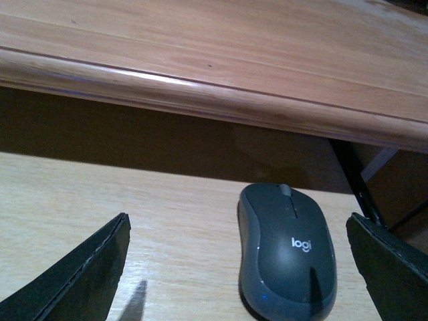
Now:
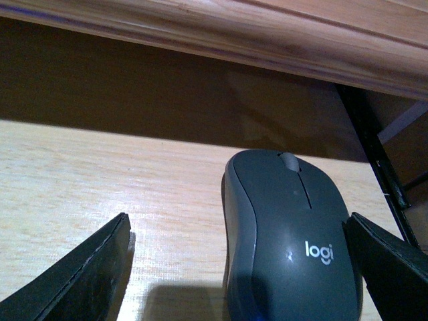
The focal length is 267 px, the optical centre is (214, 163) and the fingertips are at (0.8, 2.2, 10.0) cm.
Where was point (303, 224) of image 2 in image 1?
[291, 227]
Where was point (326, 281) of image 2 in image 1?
[306, 262]
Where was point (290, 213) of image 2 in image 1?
[283, 221]
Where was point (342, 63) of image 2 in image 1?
[314, 123]
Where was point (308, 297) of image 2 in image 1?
[293, 270]
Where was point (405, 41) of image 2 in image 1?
[354, 109]
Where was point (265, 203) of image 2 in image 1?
[266, 215]
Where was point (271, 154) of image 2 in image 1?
[272, 186]
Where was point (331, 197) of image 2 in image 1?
[314, 212]
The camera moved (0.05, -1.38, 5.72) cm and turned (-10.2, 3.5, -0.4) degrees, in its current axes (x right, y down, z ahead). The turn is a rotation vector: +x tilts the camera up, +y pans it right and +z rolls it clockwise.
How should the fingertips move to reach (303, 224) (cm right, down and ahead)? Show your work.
Same point in image 1: (291, 227)
Lens distortion: small
Corrected for the turn = (291, 227) rotated by (10.2, -3.5, 0.4) degrees = (272, 178)
Shift in y = 178 - 224 = -46 px
Pixels from centre = 178 - 163 = 15 px
Depth = (focal length × move down - pixels from centre × move ahead) / shift = (267 × (-1.38) - 15 × 5.72) / (-46) = (-368.46 - 85.8) / (-46) = -454.26 / (-46) = 9.9 cm
Right of the camera = (x - centre x) × depth / focal length = (303 - 214) × 9.9 / 267 = 3.3 cm
Down from the camera = (y - centre y) × depth / focal length = (224 - 163) × 9.9 / 267 = 2.3 cm
Offset = (right, down, depth) - fingertips = (3.3, 2.3, 9.9) - (0.8, 2.2, 10.0) = (2.5, 0.1, -0.1) cm
Would closing now pinch that exact spot? maybe
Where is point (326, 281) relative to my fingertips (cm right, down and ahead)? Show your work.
Same point in image 1: (306, 262)
Lens distortion: small
Corrected for the turn = (306, 262) rotated by (10.2, -3.5, 0.4) degrees = (284, 210)
Shift in y = 210 - 281 = -71 px
Pixels from centre = 210 - 163 = 47 px
Depth = (focal length × move down - pixels from centre × move ahead) / shift = (267 × (-1.38) - 47 × 5.72) / (-71) = (-368.46 - 268.84) / (-71) = -637.3 / (-71) = 9.0 cm
Right of the camera = (x - centre x) × depth / focal length = (326 - 214) × 9.0 / 267 = 3.8 cm
Down from the camera = (y - centre y) × depth / focal length = (281 - 163) × 9.0 / 267 = 4.0 cm
Offset = (right, down, depth) - fingertips = (3.8, 4.0, 9.0) - (0.8, 2.2, 10.0) = (3.0, 1.8, -1.0) cm
Would closing now pinch that exact spot? maybe
